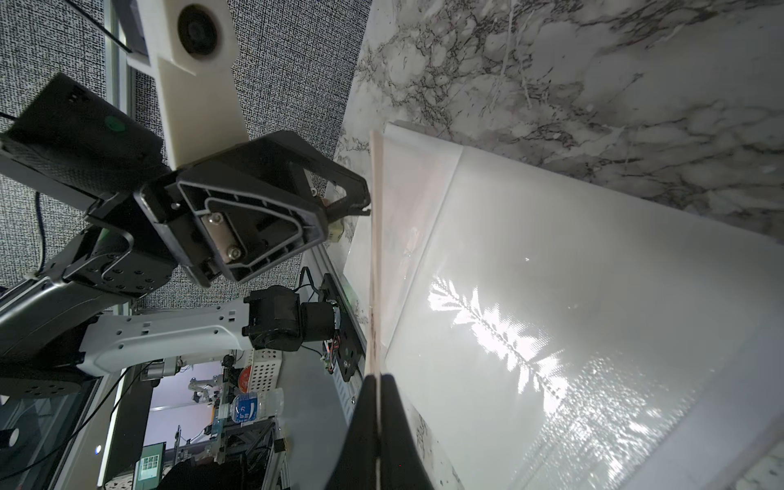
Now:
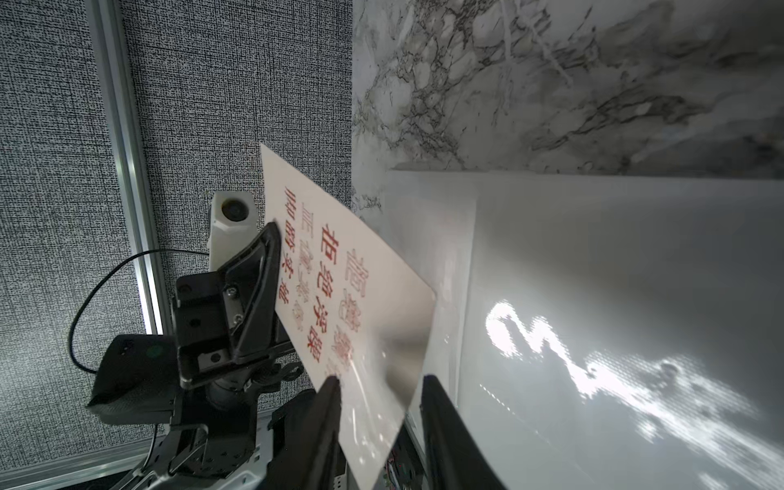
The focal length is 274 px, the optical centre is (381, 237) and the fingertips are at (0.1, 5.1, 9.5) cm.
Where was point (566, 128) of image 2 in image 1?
[520, 133]
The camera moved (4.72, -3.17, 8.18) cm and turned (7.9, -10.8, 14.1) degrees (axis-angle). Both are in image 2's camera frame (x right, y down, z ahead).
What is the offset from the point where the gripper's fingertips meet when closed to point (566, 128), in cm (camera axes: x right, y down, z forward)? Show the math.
In image 1: (520, 133)
Lens distortion: small, but non-square pixels can throw off triangulation
Estimated depth ≈ 14.0 cm
Right of the camera ≈ 9.5 cm
Down from the camera ≈ -5.2 cm
From the fingertips = (right, down, depth) − fingertips = (9.5, -5.2, 14.0) − (0.1, 5.1, 9.5) = (9.4, -10.3, 4.5) cm
Between the fingers? no
